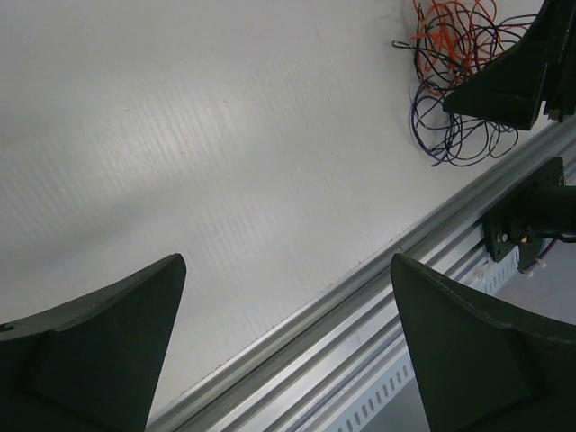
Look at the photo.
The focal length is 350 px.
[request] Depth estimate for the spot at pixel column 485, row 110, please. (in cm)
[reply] 30.4
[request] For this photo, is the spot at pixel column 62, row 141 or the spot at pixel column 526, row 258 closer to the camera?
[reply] spot at pixel column 62, row 141
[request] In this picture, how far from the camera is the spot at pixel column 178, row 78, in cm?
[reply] 22.5
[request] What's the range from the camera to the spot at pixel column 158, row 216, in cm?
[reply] 23.3
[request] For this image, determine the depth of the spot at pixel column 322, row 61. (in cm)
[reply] 27.5
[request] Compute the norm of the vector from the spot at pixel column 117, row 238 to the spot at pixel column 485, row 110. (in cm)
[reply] 31.6
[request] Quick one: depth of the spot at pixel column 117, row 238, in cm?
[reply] 22.3
